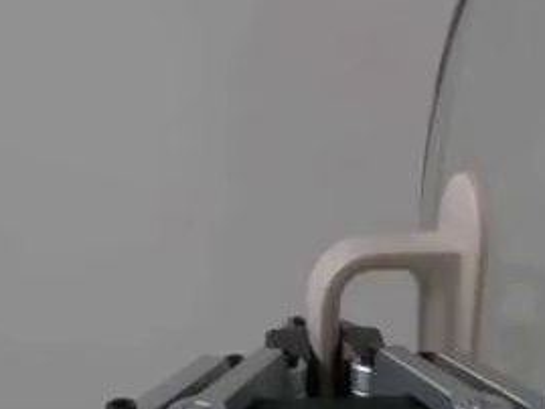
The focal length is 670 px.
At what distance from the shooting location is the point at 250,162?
1.892 feet

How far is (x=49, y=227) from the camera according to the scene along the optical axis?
604mm

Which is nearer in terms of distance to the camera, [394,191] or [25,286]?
[394,191]

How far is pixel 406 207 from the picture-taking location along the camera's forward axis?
57.4 centimetres

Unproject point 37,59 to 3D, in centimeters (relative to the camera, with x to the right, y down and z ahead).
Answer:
(-20.2, -12.4, 57.0)

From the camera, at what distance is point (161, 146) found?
22.80 inches

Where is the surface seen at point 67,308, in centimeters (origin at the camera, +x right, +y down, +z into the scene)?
(-18.8, 9.6, 62.1)

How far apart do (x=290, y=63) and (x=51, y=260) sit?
279 millimetres

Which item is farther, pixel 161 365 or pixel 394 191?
pixel 161 365

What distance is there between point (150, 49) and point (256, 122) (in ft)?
0.354

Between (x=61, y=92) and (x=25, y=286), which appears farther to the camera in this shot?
(x=25, y=286)

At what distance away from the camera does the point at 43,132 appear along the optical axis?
23.01 inches

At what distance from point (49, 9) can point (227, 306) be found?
0.988 feet

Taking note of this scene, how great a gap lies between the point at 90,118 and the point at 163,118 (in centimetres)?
6.4

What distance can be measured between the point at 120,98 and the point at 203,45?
85 mm

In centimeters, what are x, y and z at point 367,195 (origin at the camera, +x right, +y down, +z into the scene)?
(8.2, -0.8, 57.5)

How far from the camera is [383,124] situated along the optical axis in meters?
0.559

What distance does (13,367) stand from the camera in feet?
2.096

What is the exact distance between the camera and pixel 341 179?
0.573 meters

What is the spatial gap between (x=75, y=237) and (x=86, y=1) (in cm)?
20.8

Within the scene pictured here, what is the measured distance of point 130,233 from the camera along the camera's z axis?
600 millimetres
